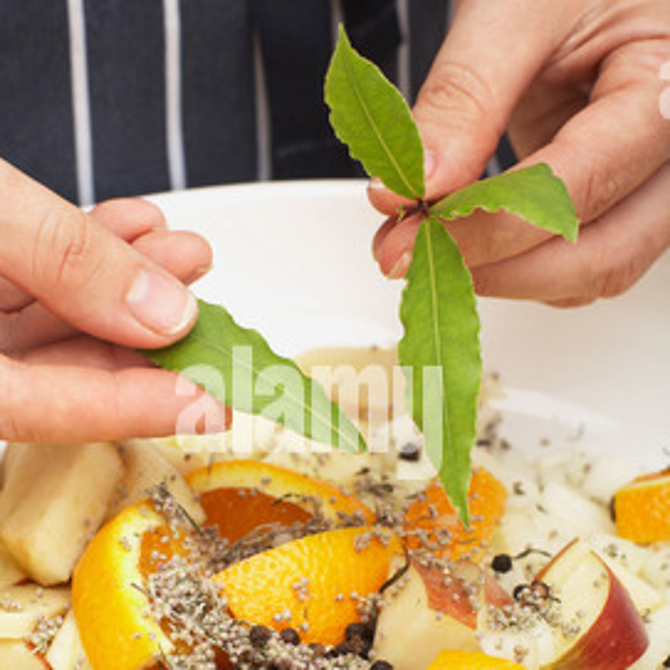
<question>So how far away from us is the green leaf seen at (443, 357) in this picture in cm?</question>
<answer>50.7</answer>
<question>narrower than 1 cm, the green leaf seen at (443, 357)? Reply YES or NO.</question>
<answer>NO</answer>
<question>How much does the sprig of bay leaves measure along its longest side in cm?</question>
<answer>13.4</answer>
